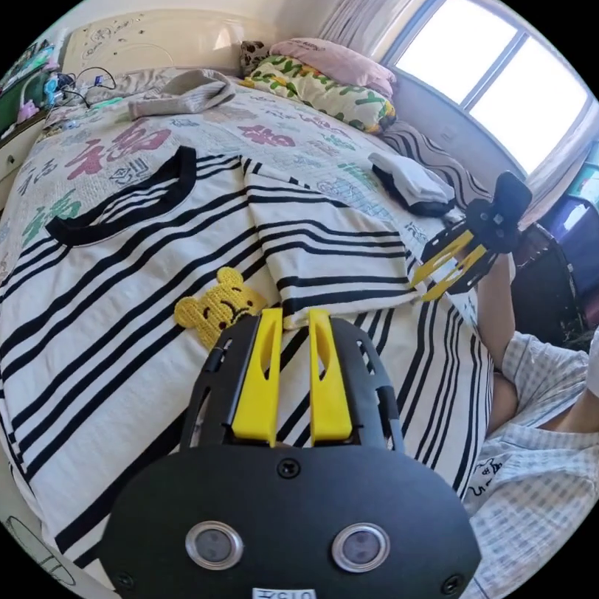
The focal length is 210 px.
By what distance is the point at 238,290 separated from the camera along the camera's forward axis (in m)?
0.17

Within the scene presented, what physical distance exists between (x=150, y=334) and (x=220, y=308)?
6.1cm

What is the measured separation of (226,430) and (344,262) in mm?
223

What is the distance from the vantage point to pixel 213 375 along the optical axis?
77mm

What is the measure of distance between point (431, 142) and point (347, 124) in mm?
551

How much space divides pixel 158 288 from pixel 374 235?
0.29 metres

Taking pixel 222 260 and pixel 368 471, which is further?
pixel 222 260

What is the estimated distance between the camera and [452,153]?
102.6cm

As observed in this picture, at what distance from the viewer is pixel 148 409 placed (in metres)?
0.11

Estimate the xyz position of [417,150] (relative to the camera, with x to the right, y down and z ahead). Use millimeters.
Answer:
(734, -920, 962)

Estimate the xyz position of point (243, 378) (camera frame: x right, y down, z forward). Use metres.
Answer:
(-0.022, 0.031, 0.076)

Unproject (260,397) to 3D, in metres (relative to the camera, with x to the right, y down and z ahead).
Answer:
(-0.014, 0.036, 0.070)

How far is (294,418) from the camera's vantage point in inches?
5.81

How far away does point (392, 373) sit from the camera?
0.654 feet

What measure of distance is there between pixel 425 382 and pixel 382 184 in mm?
485

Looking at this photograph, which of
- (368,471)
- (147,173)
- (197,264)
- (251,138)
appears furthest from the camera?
(251,138)

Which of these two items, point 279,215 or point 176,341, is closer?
point 176,341

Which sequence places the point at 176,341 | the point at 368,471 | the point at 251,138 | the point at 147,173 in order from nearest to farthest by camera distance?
the point at 368,471 → the point at 176,341 → the point at 147,173 → the point at 251,138

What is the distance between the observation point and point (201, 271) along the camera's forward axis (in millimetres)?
167

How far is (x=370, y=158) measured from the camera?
18.44 inches

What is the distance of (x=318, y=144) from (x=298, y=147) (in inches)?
3.59

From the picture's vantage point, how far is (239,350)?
0.290 ft

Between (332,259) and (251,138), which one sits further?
(251,138)
